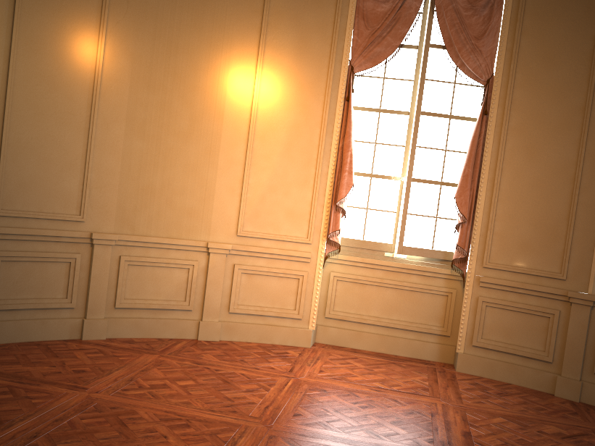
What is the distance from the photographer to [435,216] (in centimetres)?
599

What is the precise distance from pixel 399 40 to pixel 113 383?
384 cm

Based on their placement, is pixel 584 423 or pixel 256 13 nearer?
pixel 584 423

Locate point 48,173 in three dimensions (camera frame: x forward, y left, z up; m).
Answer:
(5.03, 1.93, 0.38)

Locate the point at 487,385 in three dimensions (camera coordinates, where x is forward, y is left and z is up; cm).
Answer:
(538, -160, -137)

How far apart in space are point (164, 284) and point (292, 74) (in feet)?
7.27

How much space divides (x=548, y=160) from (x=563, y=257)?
836mm

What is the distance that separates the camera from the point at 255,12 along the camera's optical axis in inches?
227

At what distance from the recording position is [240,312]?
19.3ft

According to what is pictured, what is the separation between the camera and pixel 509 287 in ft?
18.3

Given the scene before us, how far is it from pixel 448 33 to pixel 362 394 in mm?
3294

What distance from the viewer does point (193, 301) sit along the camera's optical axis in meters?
5.75

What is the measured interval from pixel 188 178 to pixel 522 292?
3074 mm

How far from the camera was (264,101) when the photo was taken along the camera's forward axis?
230 inches

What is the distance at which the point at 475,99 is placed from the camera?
5.96 meters

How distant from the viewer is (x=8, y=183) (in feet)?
15.8

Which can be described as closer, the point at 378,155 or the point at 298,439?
the point at 298,439

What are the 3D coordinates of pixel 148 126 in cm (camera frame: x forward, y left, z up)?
(548, 126, 82)

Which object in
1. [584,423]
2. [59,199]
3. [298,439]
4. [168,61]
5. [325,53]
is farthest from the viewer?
[325,53]

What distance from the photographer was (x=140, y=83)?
5.41 meters

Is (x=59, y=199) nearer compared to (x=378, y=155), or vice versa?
(x=59, y=199)

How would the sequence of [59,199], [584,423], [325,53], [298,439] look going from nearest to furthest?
[298,439] < [584,423] < [59,199] < [325,53]

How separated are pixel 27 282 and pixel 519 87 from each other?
173 inches
